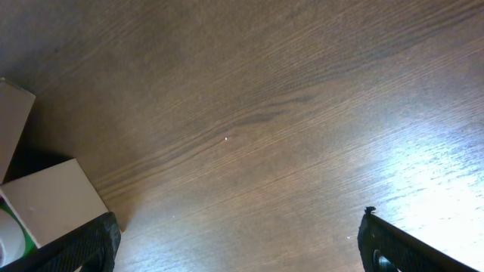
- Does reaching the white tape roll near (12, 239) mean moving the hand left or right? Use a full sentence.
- The white tape roll near (12, 239) is positioned to the gripper's left.
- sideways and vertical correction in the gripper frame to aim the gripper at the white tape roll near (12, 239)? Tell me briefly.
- It's 30.8 centimeters to the left and 19.3 centimeters down.
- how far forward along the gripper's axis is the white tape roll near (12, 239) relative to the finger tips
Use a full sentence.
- In the gripper's forward direction, the gap from the tips to the white tape roll near (12, 239) measures 16.7 centimeters.
